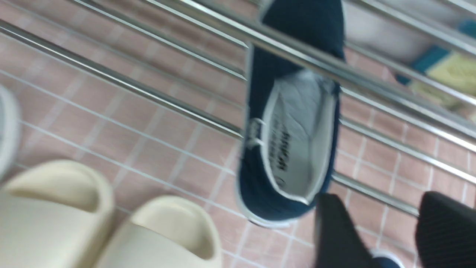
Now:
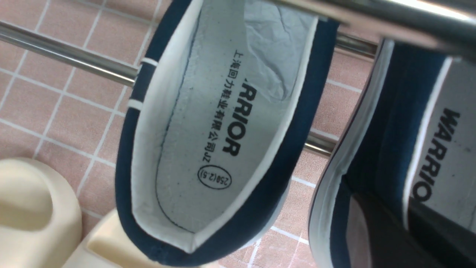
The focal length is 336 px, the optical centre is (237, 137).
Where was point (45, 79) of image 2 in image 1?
[88, 104]
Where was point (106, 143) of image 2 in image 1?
[137, 157]
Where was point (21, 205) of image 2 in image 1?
[68, 196]
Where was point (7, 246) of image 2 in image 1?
[75, 220]
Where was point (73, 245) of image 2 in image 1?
[110, 231]
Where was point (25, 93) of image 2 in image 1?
[70, 113]
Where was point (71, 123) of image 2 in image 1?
[109, 139]
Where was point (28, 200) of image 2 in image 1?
[75, 193]
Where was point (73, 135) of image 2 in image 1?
[109, 148]
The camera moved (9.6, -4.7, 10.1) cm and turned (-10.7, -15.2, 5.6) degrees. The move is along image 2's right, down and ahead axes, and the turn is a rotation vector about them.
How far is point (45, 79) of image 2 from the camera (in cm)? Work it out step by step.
Match in image 1: (88, 104)
Lens distortion: small
Corrected for the turn = (88, 104) rotated by (10.7, 15.2, -5.6) degrees = (177, 54)
Parallax in x = 177 - 45 = 132 px
Pixels from centre = 177 - 237 = -60 px
Depth = (focal length · move right - pixels from centre · move ahead) / parallax = (336 · 9.6 - (-60) · 10.1) / 132 = (3225.6 - (-606)) / 132 = 3831.6 / 132 = 29.0 cm
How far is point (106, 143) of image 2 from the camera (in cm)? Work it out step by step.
Match in image 1: (137, 157)
Lens distortion: small
Corrected for the turn = (137, 157) rotated by (10.7, 15.2, -5.6) degrees = (228, 99)
Parallax in x = 228 - 106 = 122 px
Pixels from centre = 228 - 237 = -9 px
Depth = (focal length · move right - pixels from centre · move ahead) / parallax = (336 · 9.6 - (-9) · 10.1) / 122 = (3225.6 - (-90.9)) / 122 = 3316.5 / 122 = 27.2 cm
